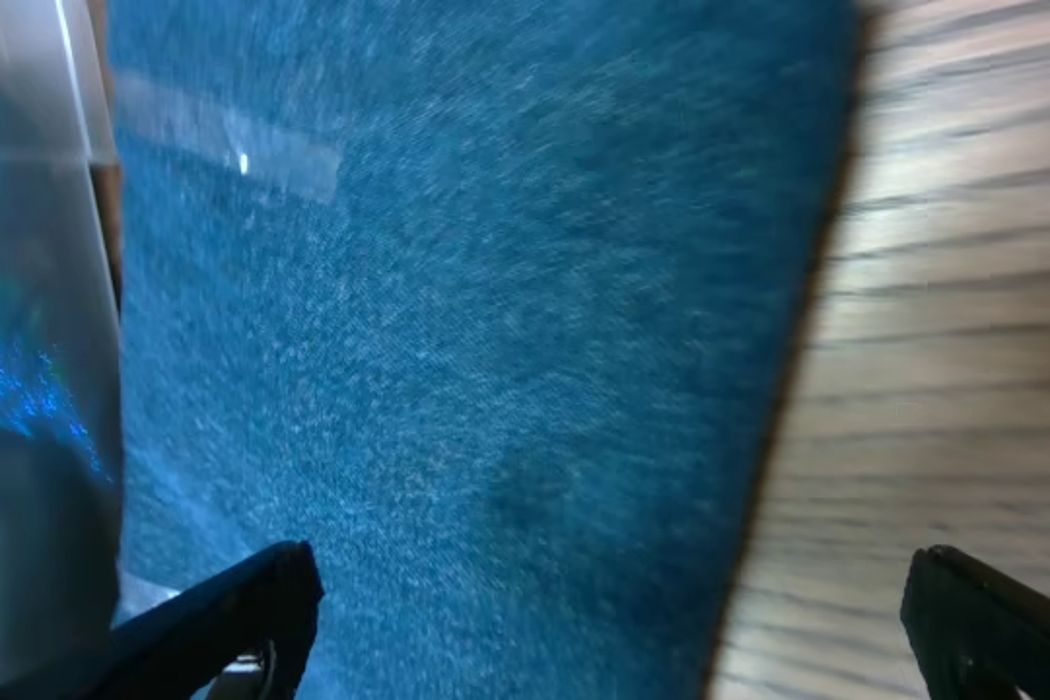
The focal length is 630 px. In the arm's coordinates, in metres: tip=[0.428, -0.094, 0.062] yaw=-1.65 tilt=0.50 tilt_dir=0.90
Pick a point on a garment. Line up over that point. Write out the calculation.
Garment: at (475, 197)
Going straight down, the gripper lands at: (676, 504)
Offset right in the image ≈ -0.032 m
Offset up in the image ≈ 0.058 m
Image right, in the arm's axes = (cos(yaw), sin(yaw)) = (cos(-1.65), sin(-1.65)) = (-0.079, -0.997)
Image up, in the arm's axes = (-sin(yaw), cos(yaw)) = (0.997, -0.079)
Move = offset right × image right + offset up × image up = -0.032 × (-0.079, -0.997) + 0.058 × (0.997, -0.079) = (0.060, 0.027) m
New position = tip + move = (0.428, -0.094) + (0.060, 0.027) = (0.488, -0.067) m
Distance to move = √(0.060² + 0.027²) = 0.066 m
Already lined up (within 0.02 m)? 0.066 ≥ 0.02, so no
